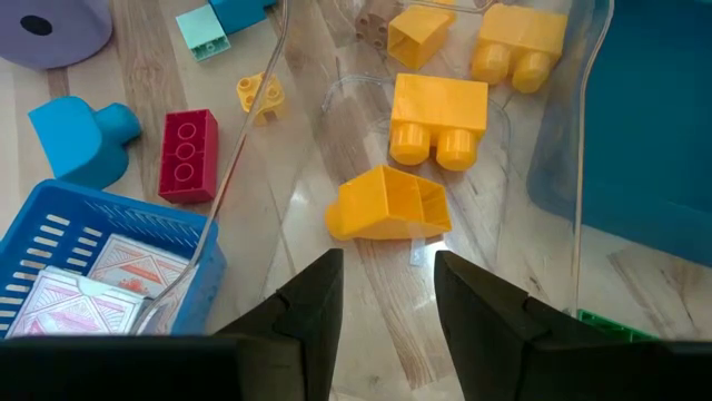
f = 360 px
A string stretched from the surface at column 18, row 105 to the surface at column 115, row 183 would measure 0.122 metres.
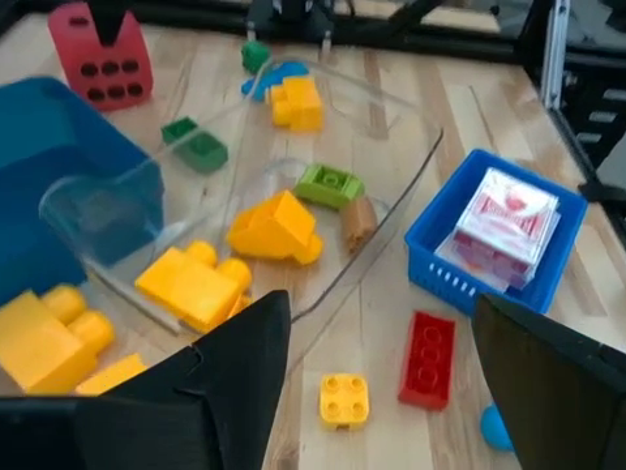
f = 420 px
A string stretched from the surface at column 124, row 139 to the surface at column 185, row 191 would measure 0.078 metres.
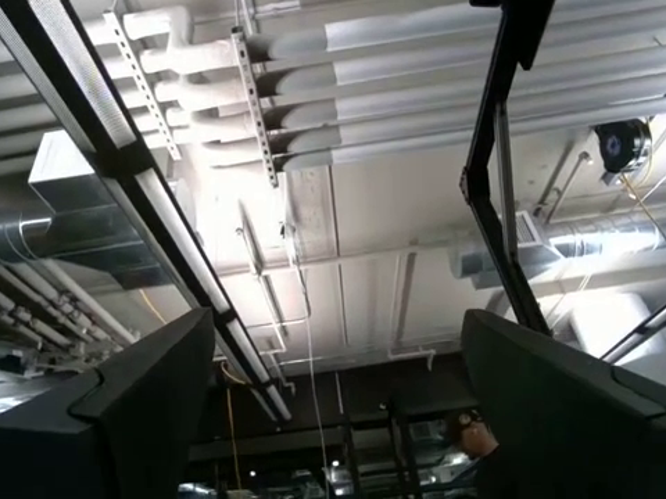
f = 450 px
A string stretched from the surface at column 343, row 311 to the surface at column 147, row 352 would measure 3.825 metres.
